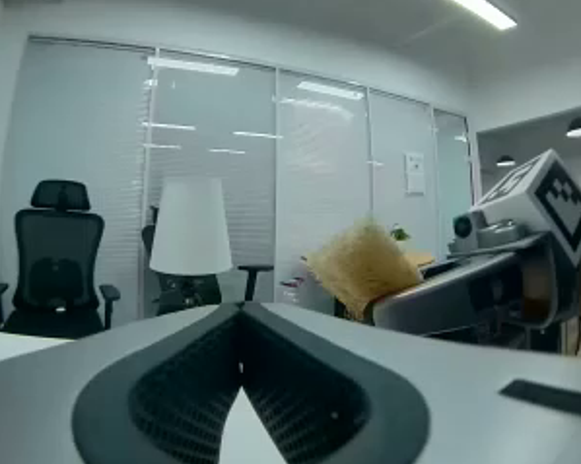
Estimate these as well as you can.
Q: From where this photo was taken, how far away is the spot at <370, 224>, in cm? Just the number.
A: 18.9
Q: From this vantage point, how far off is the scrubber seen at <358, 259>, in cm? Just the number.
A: 18.7
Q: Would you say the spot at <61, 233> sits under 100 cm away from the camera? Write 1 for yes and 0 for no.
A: 0
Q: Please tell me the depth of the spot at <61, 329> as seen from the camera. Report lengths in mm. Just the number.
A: 1223
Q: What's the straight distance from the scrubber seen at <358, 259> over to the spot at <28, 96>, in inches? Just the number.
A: 102.5
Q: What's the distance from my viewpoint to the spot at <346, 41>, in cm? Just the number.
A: 281.9
